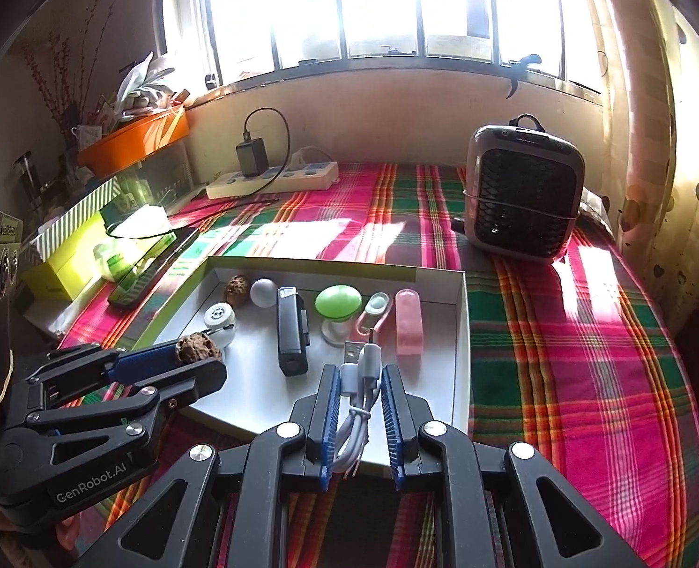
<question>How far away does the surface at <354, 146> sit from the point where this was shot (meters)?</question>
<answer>It's 0.524 m away.</answer>
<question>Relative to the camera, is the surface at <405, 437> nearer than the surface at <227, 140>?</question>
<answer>yes</answer>
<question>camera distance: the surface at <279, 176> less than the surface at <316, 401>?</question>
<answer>no</answer>
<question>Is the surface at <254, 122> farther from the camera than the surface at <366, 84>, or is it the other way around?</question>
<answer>The surface at <254, 122> sits farther back.</answer>
